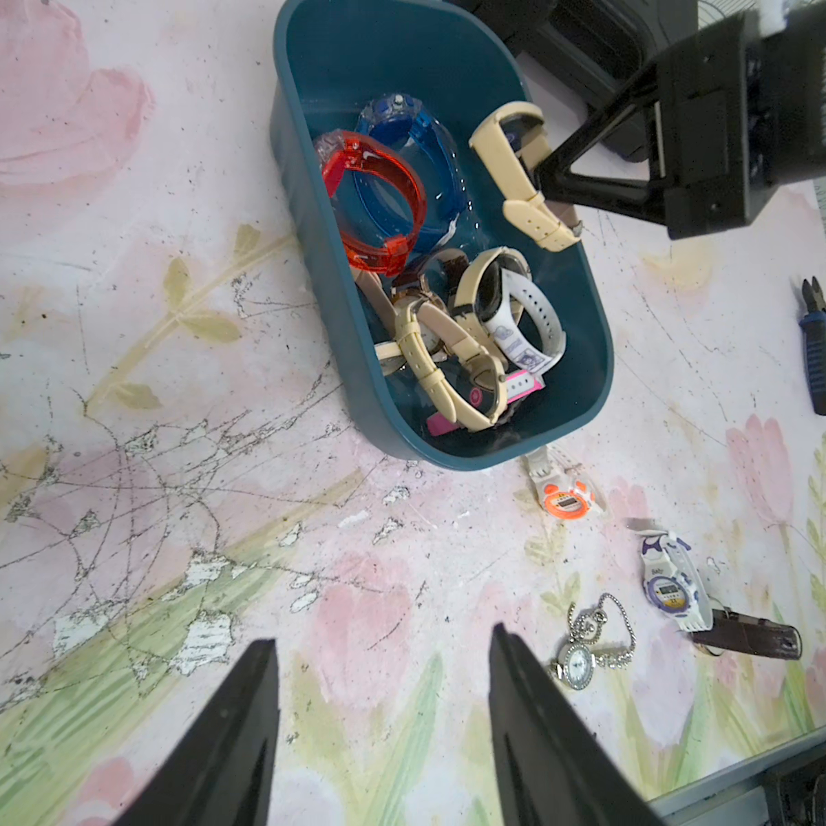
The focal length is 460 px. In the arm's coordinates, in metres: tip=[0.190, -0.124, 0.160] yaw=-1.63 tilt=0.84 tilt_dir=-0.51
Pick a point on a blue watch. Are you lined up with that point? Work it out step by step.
Blue watch: pixel (397, 122)
Spot straight below the gripper: (250, 590)
Gap right in the image ≈ 0.064 m
Gap up in the image ≈ 0.254 m
Image right, in the arm's axes = (cos(yaw), sin(yaw)) = (cos(-1.63), sin(-1.63)) = (-0.059, -0.998)
Image up, in the arm's axes = (-sin(yaw), cos(yaw)) = (0.998, -0.059)
Move = gap right * image right + gap up * image up = 0.064 * (-0.059, -0.998) + 0.254 * (0.998, -0.059) = (0.250, -0.079) m
New position = tip + move = (0.190, -0.124) + (0.250, -0.079) = (0.440, -0.203) m
Length of the move = sqrt(0.250^2 + (-0.079)^2) = 0.262 m
Lined up (within 0.02 m)? 0.262 >= 0.02, so no
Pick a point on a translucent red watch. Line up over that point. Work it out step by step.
Translucent red watch: pixel (347, 150)
Spot straight below the gripper: (250, 590)
Gap right in the image ≈ 0.030 m
Gap up in the image ≈ 0.218 m
Image right, in the arm's axes = (cos(yaw), sin(yaw)) = (cos(-1.63), sin(-1.63)) = (-0.059, -0.998)
Image up, in the arm's axes = (-sin(yaw), cos(yaw)) = (0.998, -0.059)
Move = gap right * image right + gap up * image up = 0.030 * (-0.059, -0.998) + 0.218 * (0.998, -0.059) = (0.216, -0.043) m
New position = tip + move = (0.190, -0.124) + (0.216, -0.043) = (0.406, -0.167) m
Length of the move = sqrt(0.216^2 + (-0.043)^2) = 0.220 m
Lined up to begin with (within 0.02 m)? 0.220 >= 0.02, so no
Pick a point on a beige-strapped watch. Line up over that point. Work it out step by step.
Beige-strapped watch: pixel (548, 219)
Spot straight below the gripper: (250, 590)
Gap right in the image ≈ 0.123 m
Gap up in the image ≈ 0.173 m
Image right, in the arm's axes = (cos(yaw), sin(yaw)) = (cos(-1.63), sin(-1.63)) = (-0.059, -0.998)
Image up, in the arm's axes = (-sin(yaw), cos(yaw)) = (0.998, -0.059)
Move = gap right * image right + gap up * image up = 0.123 * (-0.059, -0.998) + 0.173 * (0.998, -0.059) = (0.165, -0.133) m
New position = tip + move = (0.190, -0.124) + (0.165, -0.133) = (0.355, -0.257) m
Length of the move = sqrt(0.165^2 + (-0.133)^2) = 0.212 m
Lined up to begin with (within 0.02 m)? 0.212 >= 0.02, so no
